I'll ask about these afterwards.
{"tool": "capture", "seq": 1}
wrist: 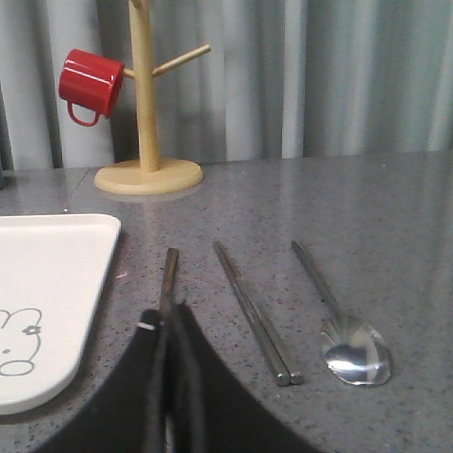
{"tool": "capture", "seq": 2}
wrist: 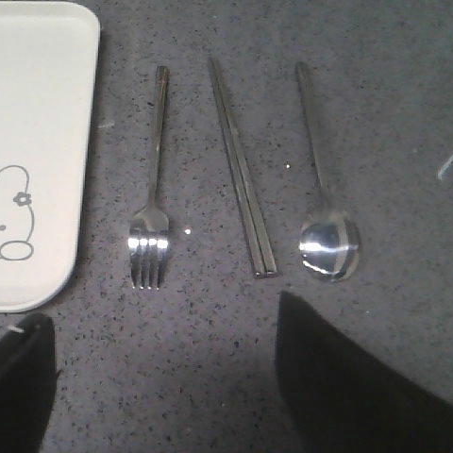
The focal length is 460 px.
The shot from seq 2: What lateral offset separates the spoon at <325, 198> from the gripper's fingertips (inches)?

4.1 to the right

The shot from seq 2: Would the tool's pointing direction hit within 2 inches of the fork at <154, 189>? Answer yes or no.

Yes.

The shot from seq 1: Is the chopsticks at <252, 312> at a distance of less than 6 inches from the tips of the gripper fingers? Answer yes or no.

No.

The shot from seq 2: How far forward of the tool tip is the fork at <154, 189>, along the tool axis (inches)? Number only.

7.9

